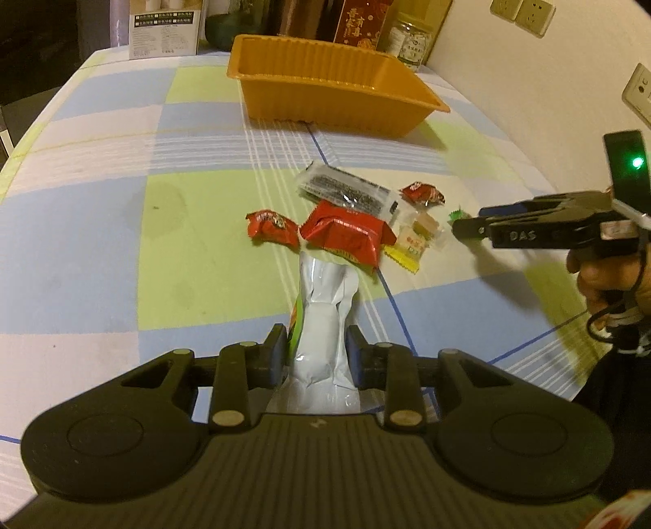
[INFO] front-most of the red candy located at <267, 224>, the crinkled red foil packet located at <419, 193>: the red candy
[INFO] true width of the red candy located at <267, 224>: 2 centimeters
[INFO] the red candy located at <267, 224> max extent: 4 centimeters
